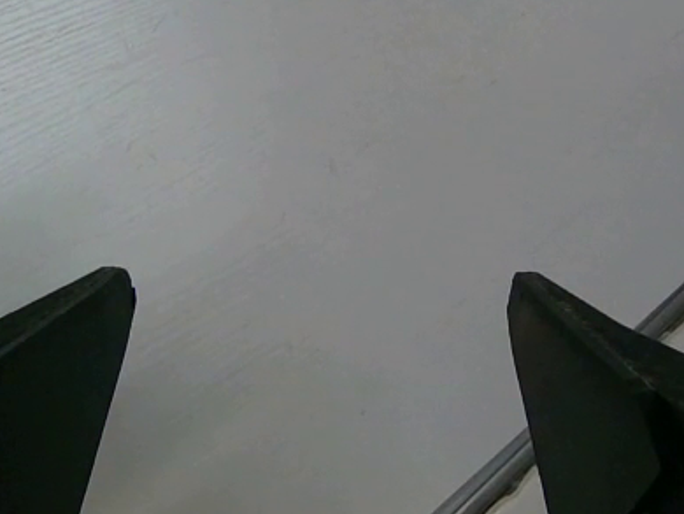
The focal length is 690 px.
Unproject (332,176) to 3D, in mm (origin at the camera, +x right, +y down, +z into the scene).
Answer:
(-5, -45, 377)

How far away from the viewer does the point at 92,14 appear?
0.323 meters

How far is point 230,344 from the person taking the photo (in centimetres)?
35.4

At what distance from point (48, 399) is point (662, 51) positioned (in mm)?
498

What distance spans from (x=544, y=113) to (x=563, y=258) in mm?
95

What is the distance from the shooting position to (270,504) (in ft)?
1.197

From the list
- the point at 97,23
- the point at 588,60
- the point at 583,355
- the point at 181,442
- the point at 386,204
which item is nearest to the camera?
the point at 583,355

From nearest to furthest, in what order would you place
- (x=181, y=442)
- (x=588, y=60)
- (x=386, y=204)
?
(x=181, y=442) < (x=386, y=204) < (x=588, y=60)

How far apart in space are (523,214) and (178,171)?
0.217 m

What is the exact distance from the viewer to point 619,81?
1.541ft

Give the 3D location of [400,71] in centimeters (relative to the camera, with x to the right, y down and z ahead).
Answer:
(3.4, -10.8, 39.5)

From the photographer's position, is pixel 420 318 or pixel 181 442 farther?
pixel 420 318

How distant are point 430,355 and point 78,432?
29.8 centimetres

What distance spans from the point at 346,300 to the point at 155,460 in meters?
0.126

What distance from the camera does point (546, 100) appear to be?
442 mm

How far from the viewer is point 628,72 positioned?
47.3 centimetres

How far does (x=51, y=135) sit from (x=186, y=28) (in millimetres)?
86

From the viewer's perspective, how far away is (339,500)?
0.381m

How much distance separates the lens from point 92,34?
0.323 metres

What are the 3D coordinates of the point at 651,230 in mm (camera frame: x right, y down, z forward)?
(218, -19, 482)

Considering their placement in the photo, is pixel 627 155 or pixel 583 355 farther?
pixel 627 155

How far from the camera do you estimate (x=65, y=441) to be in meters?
0.120

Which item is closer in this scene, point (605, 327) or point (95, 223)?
point (605, 327)
